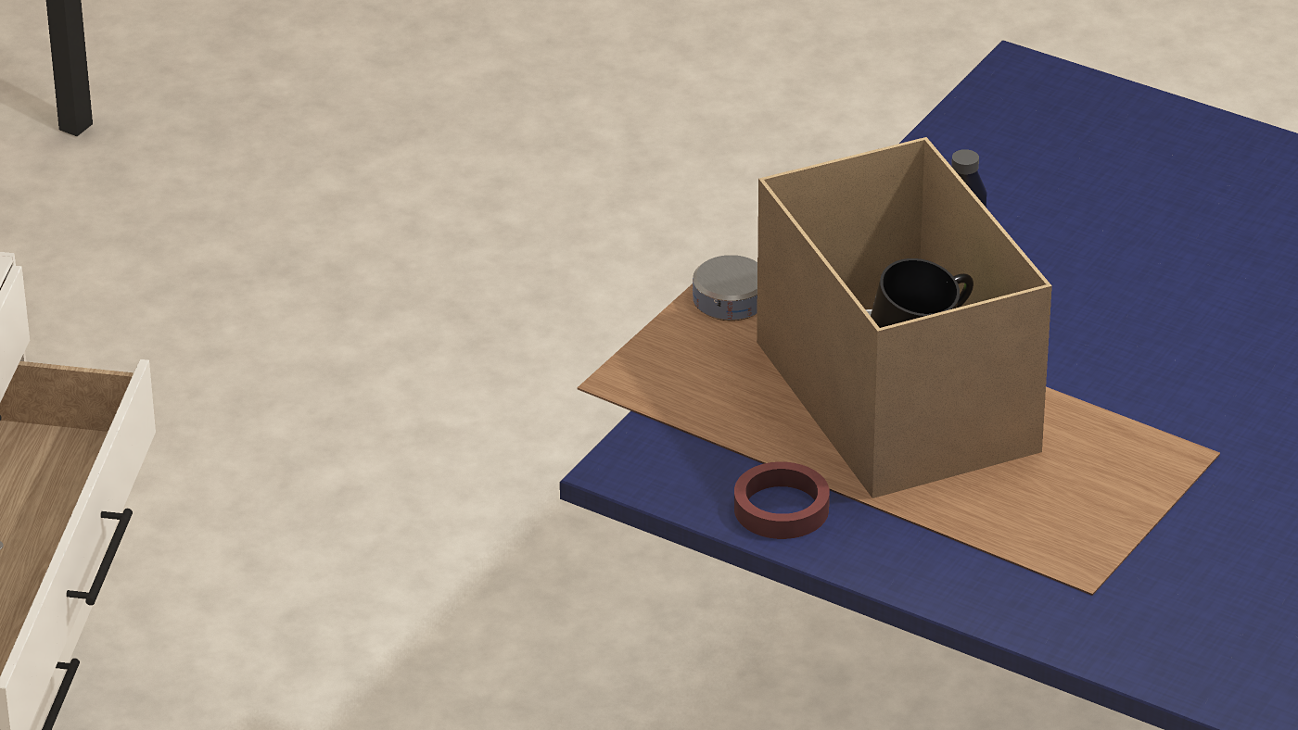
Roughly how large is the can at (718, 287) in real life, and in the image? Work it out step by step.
Physical span ≈ 7.1 cm
Edges: (693, 287), (757, 287)
Apparent span = 757 - 693 = 64 px
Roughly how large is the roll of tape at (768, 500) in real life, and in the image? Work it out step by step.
Physical span ≈ 9.8 cm
Edges: (734, 500), (828, 500)
Apparent span = 828 - 734 = 94 px
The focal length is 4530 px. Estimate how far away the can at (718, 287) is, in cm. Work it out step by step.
Distance = focal length * physical span / apparent span = 4530 * 7.1 / 64 = 502.5 cm
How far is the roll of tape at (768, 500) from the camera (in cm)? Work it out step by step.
Distance = focal length * physical span / apparent span = 4530 * 9.8 / 94 = 472.3 cm
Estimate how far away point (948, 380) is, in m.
4.729
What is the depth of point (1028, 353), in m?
4.753
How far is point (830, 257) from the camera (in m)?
4.970
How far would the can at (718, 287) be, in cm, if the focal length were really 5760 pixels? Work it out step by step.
Distance = focal length * physical span / apparent span = 5760 * 7.1 / 64 = 639.0 cm
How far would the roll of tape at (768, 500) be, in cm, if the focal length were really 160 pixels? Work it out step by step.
Distance = focal length * physical span / apparent span = 160 * 9.8 / 94 = 16.7 cm
